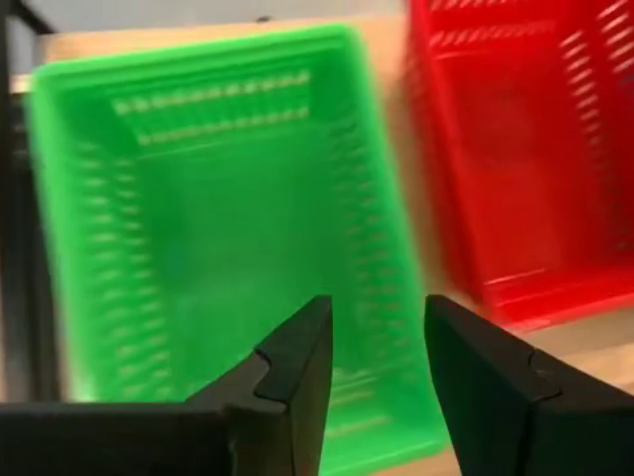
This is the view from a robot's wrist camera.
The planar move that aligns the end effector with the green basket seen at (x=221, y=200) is 73 mm left and 2 mm up.
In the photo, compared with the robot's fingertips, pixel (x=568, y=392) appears lower.
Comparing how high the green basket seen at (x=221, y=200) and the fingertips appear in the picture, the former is higher.
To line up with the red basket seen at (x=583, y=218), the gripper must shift right.
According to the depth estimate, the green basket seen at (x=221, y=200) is 212 mm from the camera.
